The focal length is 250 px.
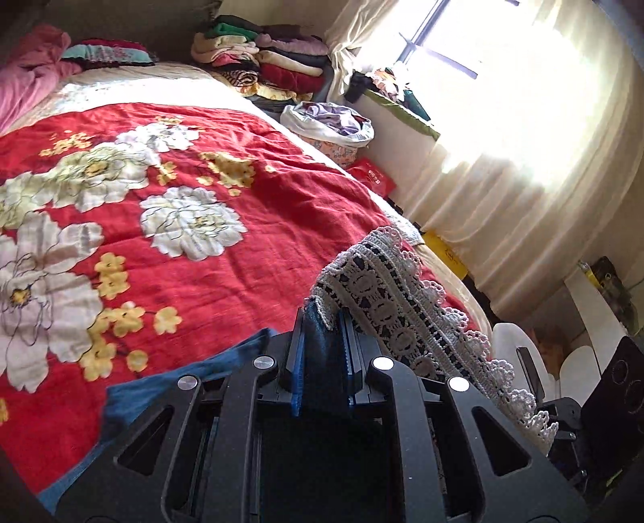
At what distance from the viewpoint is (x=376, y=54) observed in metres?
1.528

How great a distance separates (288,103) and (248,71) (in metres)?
0.380

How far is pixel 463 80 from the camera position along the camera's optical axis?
1.382 metres

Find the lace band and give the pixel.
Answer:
(407, 310)

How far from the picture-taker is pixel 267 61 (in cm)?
117.5

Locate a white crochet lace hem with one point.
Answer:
[361,287]

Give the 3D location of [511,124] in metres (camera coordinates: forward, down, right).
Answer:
(0.933, -0.740, 1.067)

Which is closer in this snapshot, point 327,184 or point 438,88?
point 327,184

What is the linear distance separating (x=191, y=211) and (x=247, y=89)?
1.391 m

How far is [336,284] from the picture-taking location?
11.6cm

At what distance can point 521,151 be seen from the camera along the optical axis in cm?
93.8

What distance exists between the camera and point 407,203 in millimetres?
1496

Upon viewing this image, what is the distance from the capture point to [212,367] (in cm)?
12.3

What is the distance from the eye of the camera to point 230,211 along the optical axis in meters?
0.264

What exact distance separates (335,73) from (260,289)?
1.810 meters

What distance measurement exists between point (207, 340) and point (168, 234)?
108 millimetres

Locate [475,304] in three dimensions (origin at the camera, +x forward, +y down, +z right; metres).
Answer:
(0.391, 0.088, 0.286)

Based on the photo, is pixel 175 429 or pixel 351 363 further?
pixel 351 363

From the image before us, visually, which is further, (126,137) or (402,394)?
(126,137)
